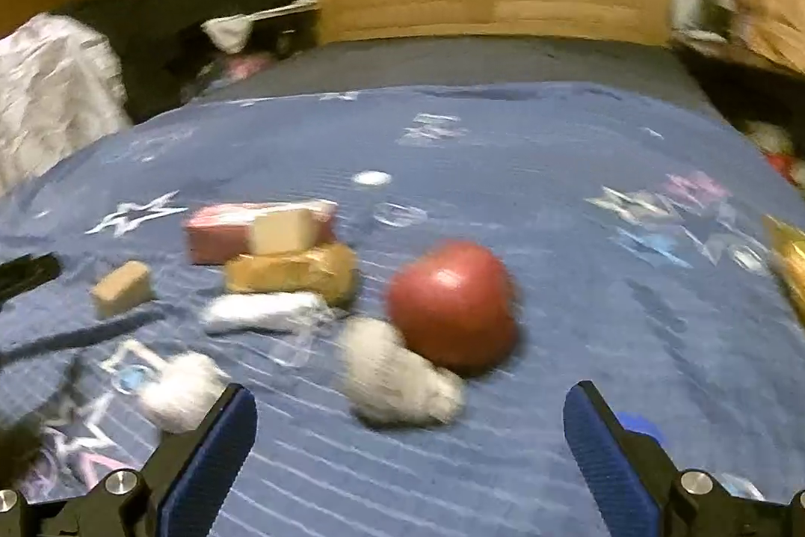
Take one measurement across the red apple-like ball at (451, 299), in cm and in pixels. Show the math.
Real size ≈ 7.0 cm
Endpoints: (422, 256), (496, 366)
Size in pixels = √((496 − 422)² + (366 − 256)²) = 133 px
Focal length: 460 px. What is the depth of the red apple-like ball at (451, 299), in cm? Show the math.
Distance from the camera = focal length × real size / size in pixels = 460 × 7.0 / 133 = 24.2 cm
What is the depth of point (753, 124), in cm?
95.4
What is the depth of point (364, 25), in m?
1.820
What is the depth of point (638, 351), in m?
0.226
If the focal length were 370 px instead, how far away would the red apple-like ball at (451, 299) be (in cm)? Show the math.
Distance from the camera = focal length × real size / size in pixels = 370 × 7.0 / 133 = 19.5 cm
